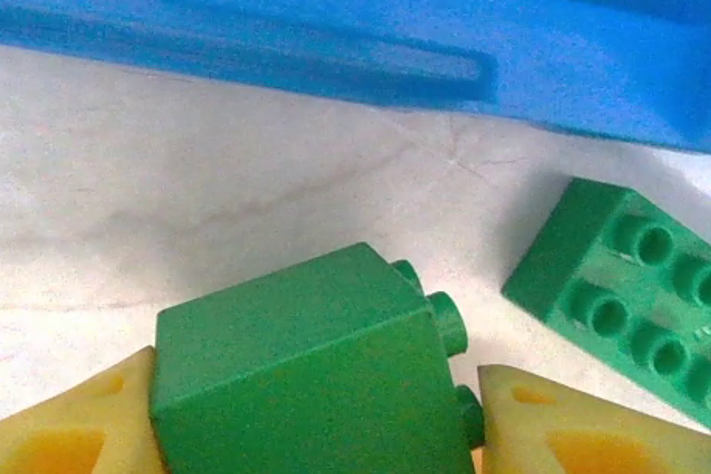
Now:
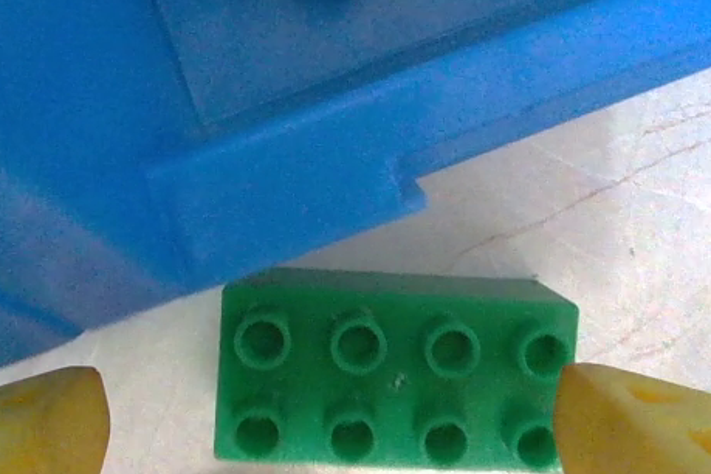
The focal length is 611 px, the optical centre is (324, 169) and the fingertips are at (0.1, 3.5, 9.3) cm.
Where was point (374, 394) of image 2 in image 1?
[680, 331]
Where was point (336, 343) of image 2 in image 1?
[701, 277]
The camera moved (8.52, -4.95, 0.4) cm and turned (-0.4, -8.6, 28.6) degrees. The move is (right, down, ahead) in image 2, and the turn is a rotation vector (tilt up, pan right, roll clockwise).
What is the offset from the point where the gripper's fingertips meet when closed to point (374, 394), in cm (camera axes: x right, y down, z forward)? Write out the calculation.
Same point in image 1: (680, 331)
Lens distortion: small
Without the rotation = (680, 331) rotated by (0.4, 8.6, -28.6) degrees = (851, 109)
Disparity in x = 851 - 374 = 477 px
Pixels from centre = 851 - 324 = 527 px
Depth = (focal length * move right - pixels from centre * move ahead) / disparity = (611 * 8.52 - 527 * 0.4) / 477 = (5205.72 - 210.8) / 477 = 4994.92 / 477 = 10.5 cm
Right of the camera = (x - centre x) * depth / focal length = (374 - 324) * 10.5 / 611 = 0.9 cm
Down from the camera = (y - centre y) * depth / focal length = (394 - 169) * 10.5 / 611 = 3.9 cm
From the fingertips = (right, down, depth) - fingertips = (0.9, 3.9, 10.5) - (0.1, 3.5, 9.3) = (0.8, 0.4, 1.2) cm
If I closed now, would that point be between the fingertips? maybe
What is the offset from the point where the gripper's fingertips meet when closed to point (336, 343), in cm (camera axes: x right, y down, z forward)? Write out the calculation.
Same point in image 1: (701, 277)
Lens distortion: small
Without the rotation = (701, 277) rotated by (0.4, 8.6, -28.6) degrees = (844, 45)
Disparity in x = 844 - 336 = 508 px
Pixels from centre = 844 - 324 = 520 px
Depth = (focal length * move right - pixels from centre * move ahead) / disparity = (611 * 8.52 - 520 * 0.4) / 508 = (5205.72 - 208) / 508 = 4997.72 / 508 = 9.8 cm
Right of the camera = (x - centre x) * depth / focal length = (336 - 324) * 9.8 / 611 = 0.2 cm
Down from the camera = (y - centre y) * depth / focal length = (343 - 169) * 9.8 / 611 = 2.8 cm
From the fingertips = (right, down, depth) - fingertips = (0.2, 2.8, 9.8) - (0.1, 3.5, 9.3) = (0.1, -0.7, 0.5) cm
If I closed now, would that point be between the fingertips? maybe
